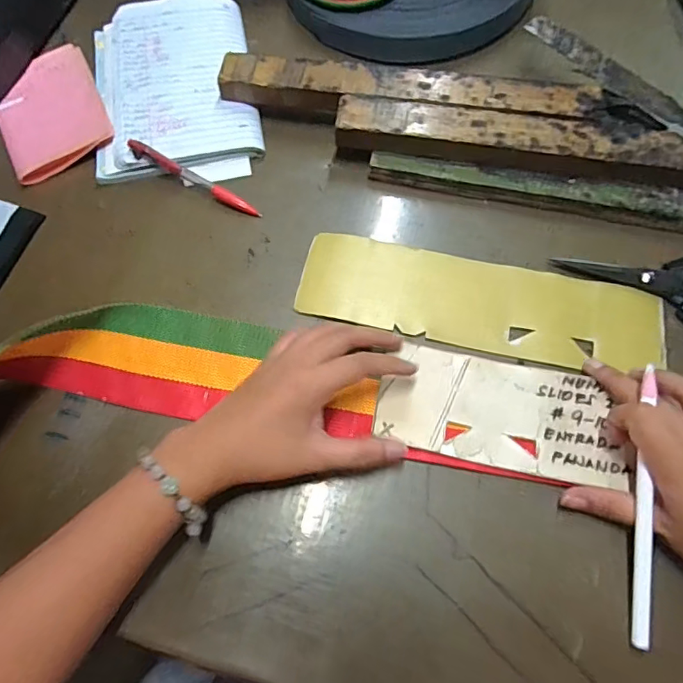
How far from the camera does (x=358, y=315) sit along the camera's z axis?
39.7 cm

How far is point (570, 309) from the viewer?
400mm

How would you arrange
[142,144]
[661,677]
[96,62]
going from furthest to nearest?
1. [96,62]
2. [142,144]
3. [661,677]

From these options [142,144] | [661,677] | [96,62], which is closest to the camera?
[661,677]

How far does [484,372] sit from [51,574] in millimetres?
302

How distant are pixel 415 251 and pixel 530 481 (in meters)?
0.19

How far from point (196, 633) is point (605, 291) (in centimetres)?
37.7

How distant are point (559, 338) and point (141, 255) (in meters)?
0.34

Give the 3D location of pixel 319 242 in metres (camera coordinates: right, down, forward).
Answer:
(-0.019, -0.083, 0.423)

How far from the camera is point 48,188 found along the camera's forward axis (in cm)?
43.8

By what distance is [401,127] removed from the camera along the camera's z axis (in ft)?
1.37

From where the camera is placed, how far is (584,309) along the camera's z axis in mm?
399

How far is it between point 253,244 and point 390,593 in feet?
0.91

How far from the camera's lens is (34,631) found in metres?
0.26

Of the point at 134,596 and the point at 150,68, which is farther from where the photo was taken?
the point at 150,68

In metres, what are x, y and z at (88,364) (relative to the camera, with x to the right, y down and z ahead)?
(-0.192, 0.017, 0.374)

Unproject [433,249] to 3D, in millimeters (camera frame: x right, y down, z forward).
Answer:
(76, -77, 425)

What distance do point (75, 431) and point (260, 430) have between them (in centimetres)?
15.5

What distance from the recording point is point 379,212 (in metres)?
0.43

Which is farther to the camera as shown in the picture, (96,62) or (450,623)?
(96,62)

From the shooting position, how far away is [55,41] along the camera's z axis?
0.51 meters

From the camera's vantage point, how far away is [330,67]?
1.436ft

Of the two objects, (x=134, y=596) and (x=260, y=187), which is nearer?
(x=134, y=596)
